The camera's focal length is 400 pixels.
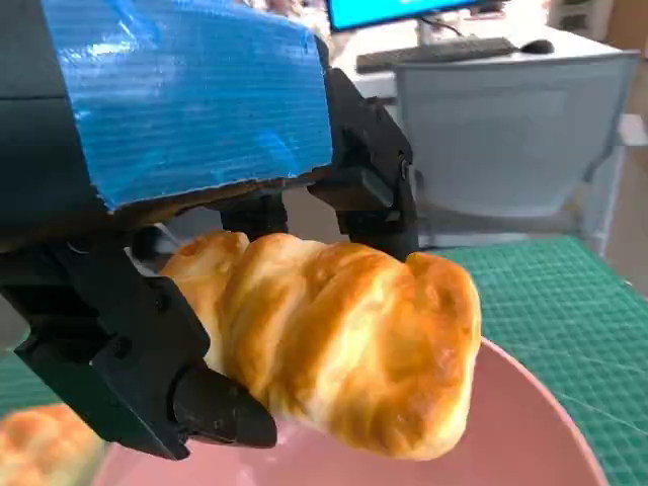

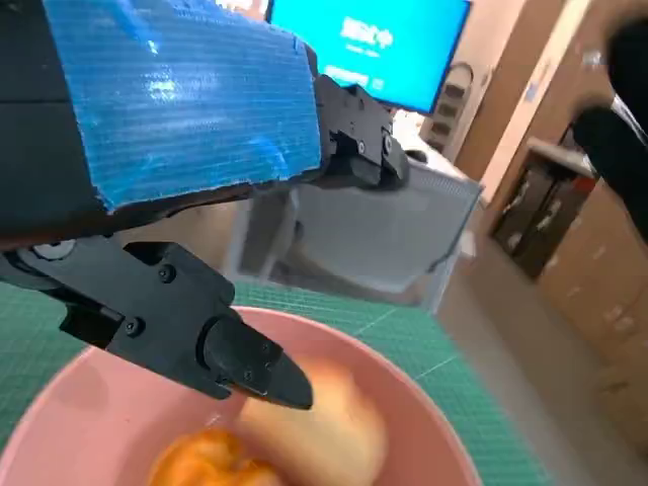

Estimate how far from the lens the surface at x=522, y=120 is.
3.173 m
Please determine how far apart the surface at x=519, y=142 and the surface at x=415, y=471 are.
3.447 m
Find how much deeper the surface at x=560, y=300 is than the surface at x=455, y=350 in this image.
1.684 m
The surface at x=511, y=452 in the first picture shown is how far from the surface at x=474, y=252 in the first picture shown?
0.268 m
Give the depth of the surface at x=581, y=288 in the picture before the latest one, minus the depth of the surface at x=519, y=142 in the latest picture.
-2.795 m
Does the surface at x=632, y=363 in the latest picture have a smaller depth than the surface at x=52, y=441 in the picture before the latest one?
no
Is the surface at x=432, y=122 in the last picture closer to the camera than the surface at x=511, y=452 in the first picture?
no
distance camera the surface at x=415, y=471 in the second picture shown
0.211 m
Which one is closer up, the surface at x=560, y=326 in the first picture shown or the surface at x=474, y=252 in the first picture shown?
the surface at x=560, y=326 in the first picture shown
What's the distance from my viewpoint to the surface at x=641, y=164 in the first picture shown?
1.851 m
